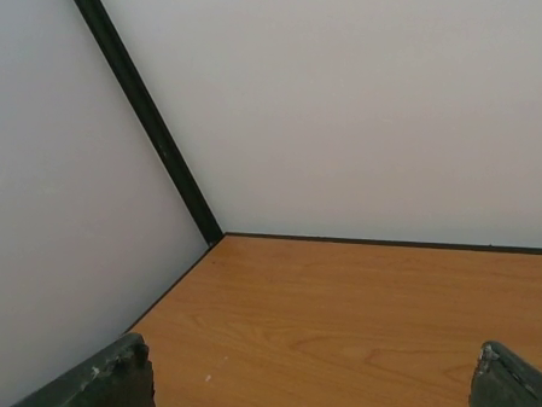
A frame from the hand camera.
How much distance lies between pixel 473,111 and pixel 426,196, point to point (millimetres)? 149 mm.
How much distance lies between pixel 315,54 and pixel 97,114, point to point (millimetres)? 422 mm.
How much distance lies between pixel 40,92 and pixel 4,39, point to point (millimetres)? 88 mm.
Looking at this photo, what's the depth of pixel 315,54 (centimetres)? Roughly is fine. 62 cm.
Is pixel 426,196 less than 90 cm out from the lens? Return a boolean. True
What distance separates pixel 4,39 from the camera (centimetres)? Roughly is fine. 73 cm.
